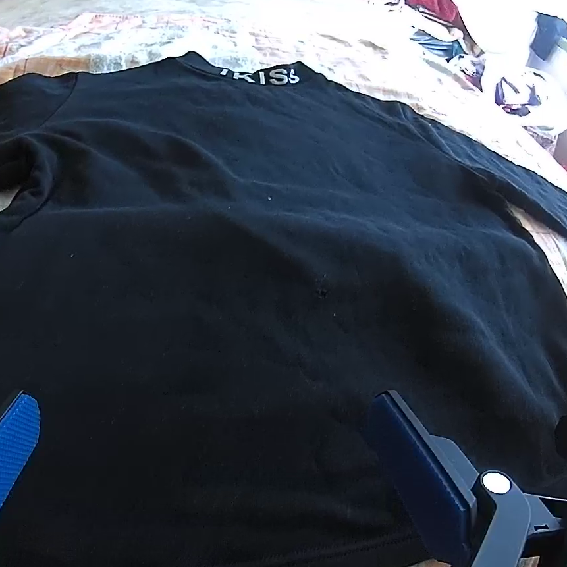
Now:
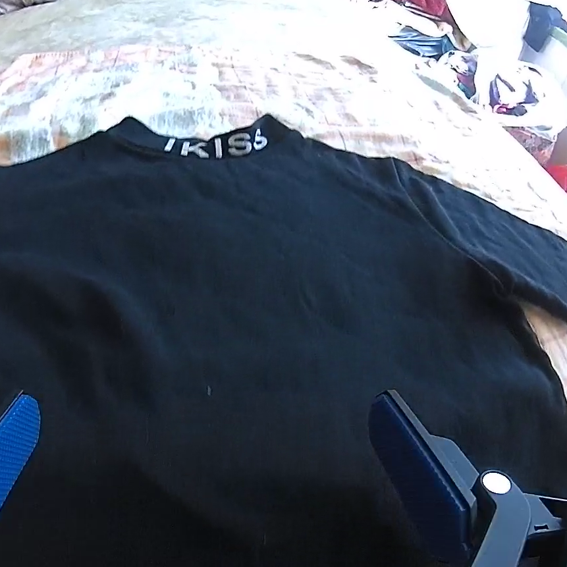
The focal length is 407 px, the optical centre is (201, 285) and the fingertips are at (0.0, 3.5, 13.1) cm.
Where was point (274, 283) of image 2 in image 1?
[310, 157]
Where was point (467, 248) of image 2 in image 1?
[459, 160]
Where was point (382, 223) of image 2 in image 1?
[391, 138]
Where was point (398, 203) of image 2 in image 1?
[403, 128]
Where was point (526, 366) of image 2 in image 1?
[512, 235]
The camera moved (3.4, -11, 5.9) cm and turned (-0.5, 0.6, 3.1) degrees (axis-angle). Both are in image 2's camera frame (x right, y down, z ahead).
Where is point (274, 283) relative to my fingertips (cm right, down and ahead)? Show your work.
In image 1: (310, 157)
Lens distortion: too large to triangulate
Depth by eye ≈ 24.9 cm
Right of the camera = (x − centre x) × depth / focal length = (274 − 201) × 24.9 / 407 = 4.5 cm
Down from the camera = (y − centre y) × depth / focal length = (283 − 285) × 24.9 / 407 = -0.1 cm
Offset = (right, down, depth) − fingertips = (4.5, -0.1, 24.9) − (0.0, 3.5, 13.1) = (4.5, -3.6, 11.8) cm
Would the fingertips close on that exact spot? no
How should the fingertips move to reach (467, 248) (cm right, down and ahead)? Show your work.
In image 1: (459, 160)
Lens distortion: too large to triangulate
Depth by eye ≈ 27.0 cm
Right of the camera ≈ 21.0 cm
Down from the camera ≈ -2.9 cm
Offset = (right, down, depth) − fingertips = (21.0, -2.9, 27.0) − (0.0, 3.5, 13.1) = (21.0, -6.4, 13.9) cm
Would the fingertips close on that exact spot? no
